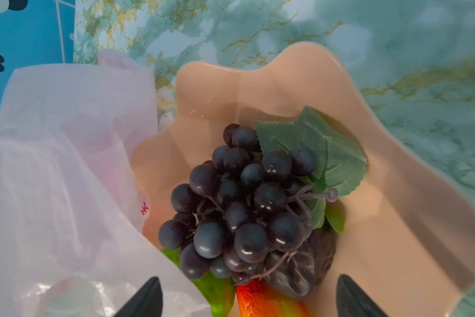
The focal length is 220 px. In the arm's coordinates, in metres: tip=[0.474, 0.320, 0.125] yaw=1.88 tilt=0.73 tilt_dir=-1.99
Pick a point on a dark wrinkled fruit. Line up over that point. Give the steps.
Dark wrinkled fruit: pixel (308, 267)
Spot straight below the gripper: (282, 255)
Error right in the image ≈ 0.009 m
Error up in the image ≈ -0.012 m
Image right, in the arm's axes = (cos(yaw), sin(yaw)) = (cos(1.88), sin(1.88)) = (-0.304, 0.953)
Image up, in the arm's axes = (-sin(yaw), cos(yaw)) = (-0.953, -0.304)
Move = error right * image right + error up * image up = 0.009 * (-0.304, 0.953) + (-0.012) * (-0.953, -0.304) = (0.009, 0.012) m
New position = tip + move = (0.474, 0.320) + (0.009, 0.012) = (0.483, 0.332) m
Length of the move = sqrt(0.009^2 + 0.012^2) = 0.015 m
Lined up before moving (within 0.02 m)? 0.015 < 0.02, so yes
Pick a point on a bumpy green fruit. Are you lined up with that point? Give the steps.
Bumpy green fruit: pixel (215, 295)
Spot straight below the gripper: (282, 255)
Error right in the image ≈ -0.057 m
Error up in the image ≈ -0.044 m
Image right, in the arm's axes = (cos(yaw), sin(yaw)) = (cos(1.88), sin(1.88)) = (-0.304, 0.953)
Image up, in the arm's axes = (-sin(yaw), cos(yaw)) = (-0.953, -0.304)
Move = error right * image right + error up * image up = -0.057 * (-0.304, 0.953) + (-0.044) * (-0.953, -0.304) = (0.059, -0.041) m
New position = tip + move = (0.474, 0.320) + (0.059, -0.041) = (0.533, 0.279) m
Length of the move = sqrt(0.059^2 + (-0.041)^2) = 0.072 m
Lined up (within 0.02 m)? 0.072 >= 0.02, so no
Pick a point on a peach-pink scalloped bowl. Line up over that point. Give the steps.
Peach-pink scalloped bowl: pixel (412, 207)
Spot straight below the gripper: (282, 255)
Error right in the image ≈ 0.060 m
Error up in the image ≈ 0.028 m
Image right, in the arm's axes = (cos(yaw), sin(yaw)) = (cos(1.88), sin(1.88)) = (-0.304, 0.953)
Image up, in the arm's axes = (-sin(yaw), cos(yaw)) = (-0.953, -0.304)
Move = error right * image right + error up * image up = 0.060 * (-0.304, 0.953) + 0.028 * (-0.953, -0.304) = (-0.045, 0.049) m
New position = tip + move = (0.474, 0.320) + (-0.045, 0.049) = (0.429, 0.369) m
Length of the move = sqrt((-0.045)^2 + 0.049^2) = 0.067 m
Lined up before moving (within 0.02 m)? 0.067 >= 0.02, so no
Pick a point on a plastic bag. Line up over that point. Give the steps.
Plastic bag: pixel (48, 191)
Spot straight below the gripper: (282, 255)
Error right in the image ≈ -0.092 m
Error up in the image ≈ 0.036 m
Image right, in the arm's axes = (cos(yaw), sin(yaw)) = (cos(1.88), sin(1.88)) = (-0.304, 0.953)
Image up, in the arm's axes = (-sin(yaw), cos(yaw)) = (-0.953, -0.304)
Move = error right * image right + error up * image up = -0.092 * (-0.304, 0.953) + 0.036 * (-0.953, -0.304) = (-0.006, -0.099) m
New position = tip + move = (0.474, 0.320) + (-0.006, -0.099) = (0.468, 0.221) m
Length of the move = sqrt((-0.006)^2 + (-0.099)^2) = 0.099 m
Lined up before moving (within 0.02 m)? 0.099 >= 0.02, so no
